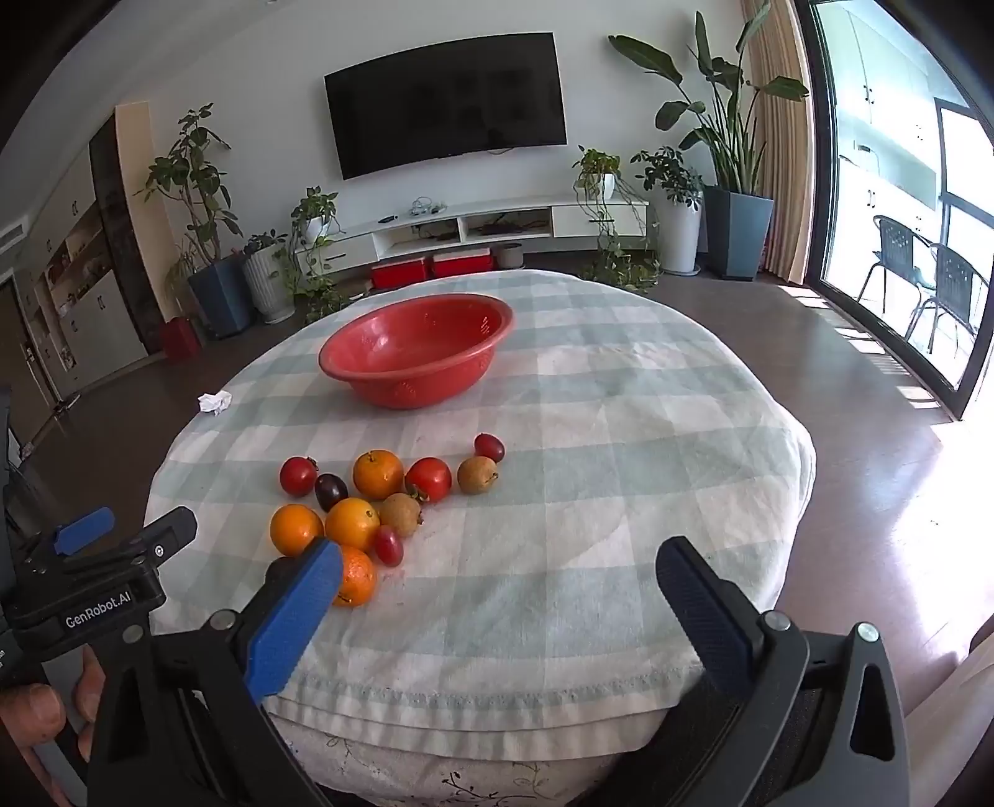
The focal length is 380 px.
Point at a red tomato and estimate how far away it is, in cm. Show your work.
Pixel: (429, 477)
Opposite edges: (405, 480), (451, 480)
Span in the image = 451 − 405 = 46 px
True span ≈ 3.2 cm
Distance from the camera = focal length × true span ÷ span in the image = 380 × 3.2 ÷ 46 = 26.4 cm
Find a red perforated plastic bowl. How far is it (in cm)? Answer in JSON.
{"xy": [412, 354], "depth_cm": 43.1}
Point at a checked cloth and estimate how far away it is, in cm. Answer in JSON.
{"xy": [522, 626], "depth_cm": 18.4}
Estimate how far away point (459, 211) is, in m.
1.866
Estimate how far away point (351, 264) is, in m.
1.928
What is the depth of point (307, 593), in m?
0.082
